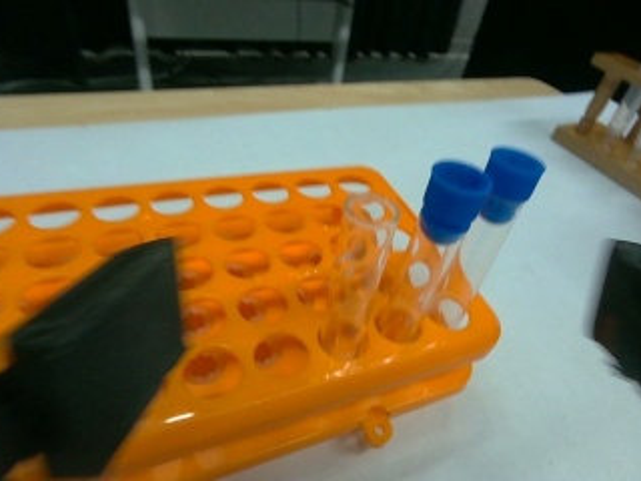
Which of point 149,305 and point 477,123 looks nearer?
point 149,305

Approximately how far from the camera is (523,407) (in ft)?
0.640

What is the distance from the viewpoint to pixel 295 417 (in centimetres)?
14.5

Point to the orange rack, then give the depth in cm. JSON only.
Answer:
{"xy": [225, 291], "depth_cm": 16.3}

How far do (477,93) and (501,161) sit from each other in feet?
1.583

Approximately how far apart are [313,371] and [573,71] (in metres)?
1.254

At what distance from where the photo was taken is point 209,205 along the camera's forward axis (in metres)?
0.199

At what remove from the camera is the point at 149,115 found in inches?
15.25

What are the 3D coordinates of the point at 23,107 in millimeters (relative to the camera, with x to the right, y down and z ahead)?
(-243, -109, 369)

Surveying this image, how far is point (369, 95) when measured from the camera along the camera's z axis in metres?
0.492

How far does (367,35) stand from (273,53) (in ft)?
1.697

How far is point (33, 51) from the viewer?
1472 mm

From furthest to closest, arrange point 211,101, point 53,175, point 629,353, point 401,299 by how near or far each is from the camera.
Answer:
point 211,101, point 53,175, point 401,299, point 629,353

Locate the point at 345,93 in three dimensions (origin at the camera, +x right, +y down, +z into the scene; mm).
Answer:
(29, -166, 489)

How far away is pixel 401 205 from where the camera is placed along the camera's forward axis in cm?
22.1

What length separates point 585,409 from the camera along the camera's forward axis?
0.198 metres

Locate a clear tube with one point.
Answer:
[359, 273]

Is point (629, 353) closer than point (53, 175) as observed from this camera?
Yes

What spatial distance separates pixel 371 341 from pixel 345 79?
214.7 centimetres
